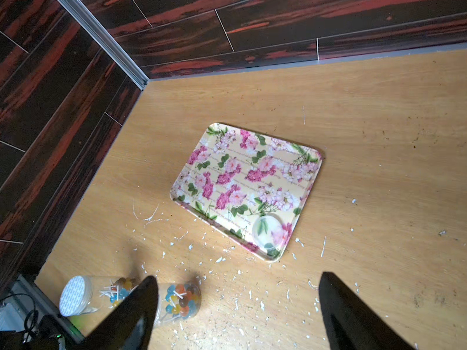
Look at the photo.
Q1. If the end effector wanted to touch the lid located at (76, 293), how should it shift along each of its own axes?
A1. Left by 260 millimeters, down by 217 millimeters and forward by 139 millimeters.

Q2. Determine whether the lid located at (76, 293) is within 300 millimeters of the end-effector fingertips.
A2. No.

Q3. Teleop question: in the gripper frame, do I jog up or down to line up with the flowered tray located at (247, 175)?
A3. Down.

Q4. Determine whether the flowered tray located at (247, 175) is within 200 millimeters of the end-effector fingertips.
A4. No.

